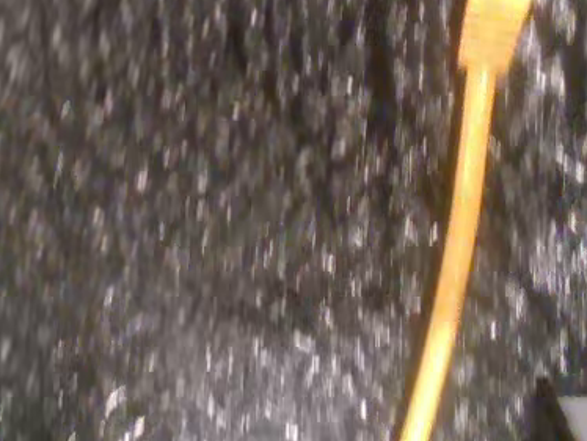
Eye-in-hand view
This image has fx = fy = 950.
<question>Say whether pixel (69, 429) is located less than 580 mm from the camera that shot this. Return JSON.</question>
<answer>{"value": true}</answer>
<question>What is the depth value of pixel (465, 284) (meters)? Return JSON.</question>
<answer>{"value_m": 0.225}</answer>
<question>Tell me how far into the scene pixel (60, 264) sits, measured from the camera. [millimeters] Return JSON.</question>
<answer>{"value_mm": 224}</answer>
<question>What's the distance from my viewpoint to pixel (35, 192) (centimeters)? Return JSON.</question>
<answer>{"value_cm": 21.9}</answer>
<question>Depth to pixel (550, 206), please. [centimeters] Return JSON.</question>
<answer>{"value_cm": 22.3}</answer>
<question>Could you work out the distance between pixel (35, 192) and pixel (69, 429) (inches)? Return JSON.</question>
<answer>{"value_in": 2.3}</answer>
